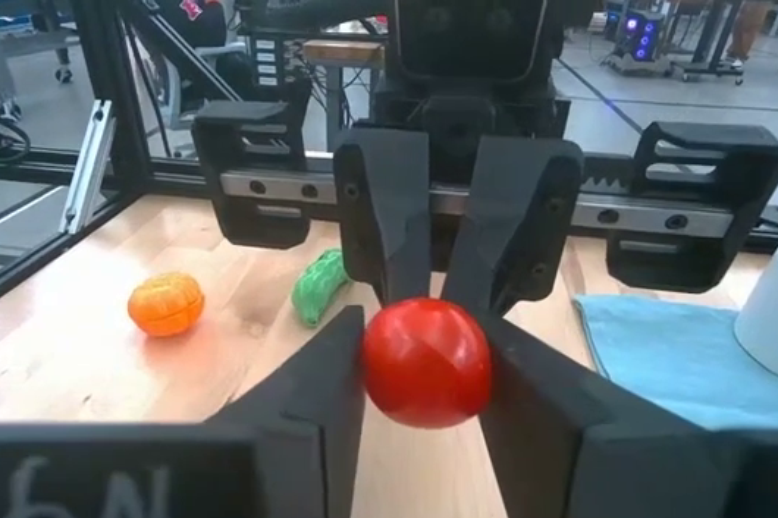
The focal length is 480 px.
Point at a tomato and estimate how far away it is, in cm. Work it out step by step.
Location: (429, 360)
Opposite edges: (427, 298), (427, 427)
Size in pixels = 427 − 298 = 129 px
Actual size ≈ 2.4 cm
Distance = focal length × actual size / size in pixels = 480 × 2.4 / 129 = 8.9 cm
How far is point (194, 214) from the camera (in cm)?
52.6
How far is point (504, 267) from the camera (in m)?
0.129
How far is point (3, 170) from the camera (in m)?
0.588
